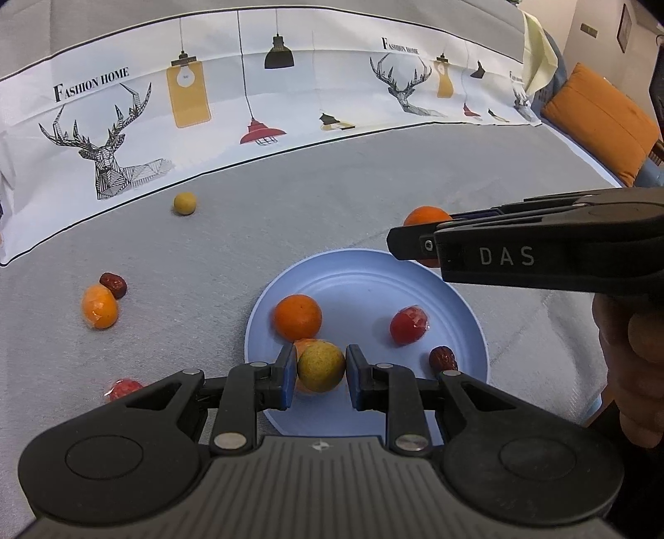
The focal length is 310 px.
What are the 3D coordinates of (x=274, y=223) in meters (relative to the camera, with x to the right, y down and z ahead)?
(-0.054, -0.058, 0.335)

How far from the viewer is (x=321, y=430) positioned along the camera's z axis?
0.662ft

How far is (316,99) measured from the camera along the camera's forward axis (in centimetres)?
51.4

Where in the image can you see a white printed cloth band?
[249, 103]

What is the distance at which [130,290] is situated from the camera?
258 millimetres

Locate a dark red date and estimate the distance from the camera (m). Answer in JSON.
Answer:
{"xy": [442, 358], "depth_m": 0.230}

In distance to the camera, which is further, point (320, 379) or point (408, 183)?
point (408, 183)

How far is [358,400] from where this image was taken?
0.096 m

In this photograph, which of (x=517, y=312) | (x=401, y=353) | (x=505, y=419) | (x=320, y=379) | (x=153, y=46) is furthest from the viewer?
(x=153, y=46)

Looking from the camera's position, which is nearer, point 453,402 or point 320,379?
point 453,402

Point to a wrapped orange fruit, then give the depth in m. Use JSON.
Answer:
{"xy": [98, 307], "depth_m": 0.214}

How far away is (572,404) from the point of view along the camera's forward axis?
0.719 feet

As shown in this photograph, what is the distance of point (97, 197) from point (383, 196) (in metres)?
0.397

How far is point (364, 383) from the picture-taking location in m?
0.099

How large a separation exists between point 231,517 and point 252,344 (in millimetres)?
189

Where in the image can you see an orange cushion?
[602, 120]

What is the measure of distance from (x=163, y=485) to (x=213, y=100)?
1.719ft

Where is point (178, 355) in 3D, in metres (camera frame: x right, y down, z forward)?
(-0.119, 0.065, 0.227)

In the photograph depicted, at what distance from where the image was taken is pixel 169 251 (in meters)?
0.294

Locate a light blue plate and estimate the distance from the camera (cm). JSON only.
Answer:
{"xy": [365, 275], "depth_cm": 29.0}

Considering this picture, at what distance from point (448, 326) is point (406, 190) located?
0.704ft

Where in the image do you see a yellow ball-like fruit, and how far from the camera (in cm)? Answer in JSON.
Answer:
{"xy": [185, 203], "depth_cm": 32.0}

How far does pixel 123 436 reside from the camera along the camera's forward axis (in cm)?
5.3
